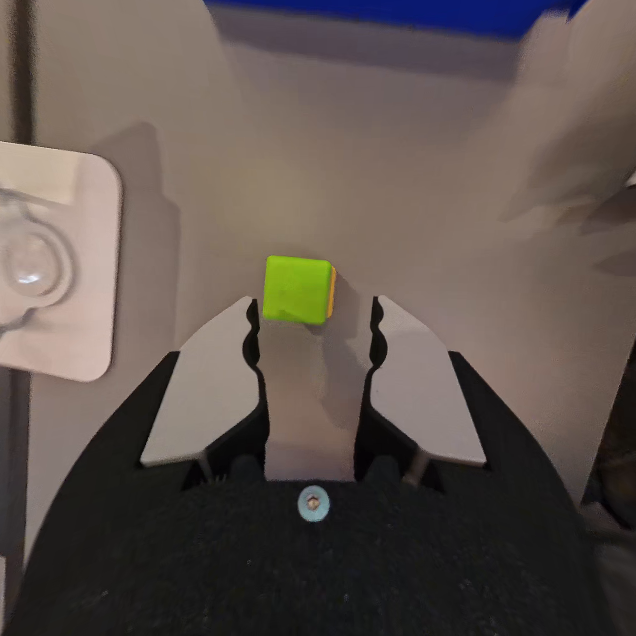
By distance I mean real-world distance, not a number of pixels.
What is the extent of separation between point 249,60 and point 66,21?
0.174 m

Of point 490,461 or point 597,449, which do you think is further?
point 597,449

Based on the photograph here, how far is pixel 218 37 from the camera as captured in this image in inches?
9.10

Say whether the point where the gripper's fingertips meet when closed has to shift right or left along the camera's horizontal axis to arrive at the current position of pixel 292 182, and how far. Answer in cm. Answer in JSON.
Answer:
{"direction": "left", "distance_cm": 2.1}

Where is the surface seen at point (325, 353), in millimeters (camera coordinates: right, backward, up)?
(7, -260, -34)

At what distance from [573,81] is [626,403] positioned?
14.21 inches

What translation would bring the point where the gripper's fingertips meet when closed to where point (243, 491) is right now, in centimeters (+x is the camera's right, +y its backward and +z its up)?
(-1.3, 9.3, -4.2)

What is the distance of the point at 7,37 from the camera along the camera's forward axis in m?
0.248

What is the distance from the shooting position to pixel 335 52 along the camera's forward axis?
0.225m

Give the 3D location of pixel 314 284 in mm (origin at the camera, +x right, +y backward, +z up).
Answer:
(-2, -169, 21)

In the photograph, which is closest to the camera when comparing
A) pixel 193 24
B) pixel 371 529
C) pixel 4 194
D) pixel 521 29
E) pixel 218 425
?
pixel 371 529

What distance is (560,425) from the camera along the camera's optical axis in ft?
0.807

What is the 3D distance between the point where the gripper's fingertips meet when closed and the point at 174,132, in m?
0.232

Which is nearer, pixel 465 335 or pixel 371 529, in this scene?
pixel 371 529

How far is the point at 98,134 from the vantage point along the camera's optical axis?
25.2 centimetres

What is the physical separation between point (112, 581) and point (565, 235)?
1.063 ft

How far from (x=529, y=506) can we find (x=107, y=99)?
38.8 cm

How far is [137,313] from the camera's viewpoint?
0.894 ft

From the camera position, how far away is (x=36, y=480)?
0.309 meters

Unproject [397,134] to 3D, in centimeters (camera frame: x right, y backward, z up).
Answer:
(6.8, -22.9, 15.8)

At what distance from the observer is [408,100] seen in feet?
0.737

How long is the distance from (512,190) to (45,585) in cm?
31.6

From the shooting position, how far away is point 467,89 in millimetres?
219

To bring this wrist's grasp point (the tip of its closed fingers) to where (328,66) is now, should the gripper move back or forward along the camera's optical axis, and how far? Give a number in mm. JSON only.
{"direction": "forward", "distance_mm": 83}

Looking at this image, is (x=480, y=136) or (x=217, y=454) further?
(x=480, y=136)

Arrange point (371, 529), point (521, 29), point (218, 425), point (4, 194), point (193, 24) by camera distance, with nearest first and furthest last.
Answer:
1. point (371, 529)
2. point (218, 425)
3. point (521, 29)
4. point (193, 24)
5. point (4, 194)

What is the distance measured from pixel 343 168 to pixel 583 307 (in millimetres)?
242
